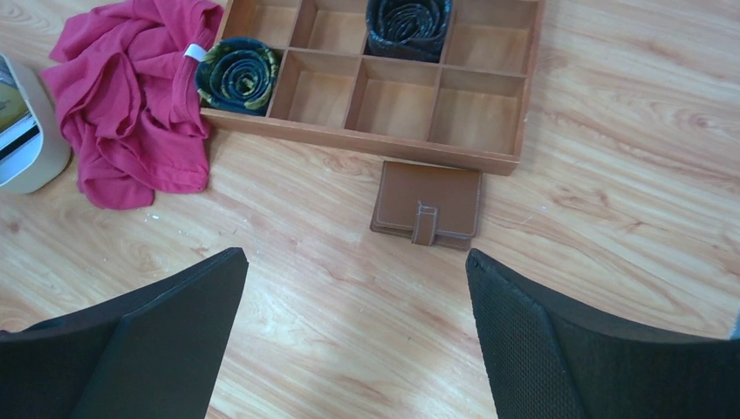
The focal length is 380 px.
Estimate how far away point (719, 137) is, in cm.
36.6
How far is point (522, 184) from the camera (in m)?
0.387
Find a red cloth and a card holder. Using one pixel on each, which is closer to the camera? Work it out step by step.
Red cloth: pixel (121, 85), depth ≈ 42.9 cm
Card holder: pixel (428, 204), depth ≈ 38.1 cm
Comparison: 38.1 < 42.9
Answer: card holder
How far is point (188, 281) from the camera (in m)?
0.106
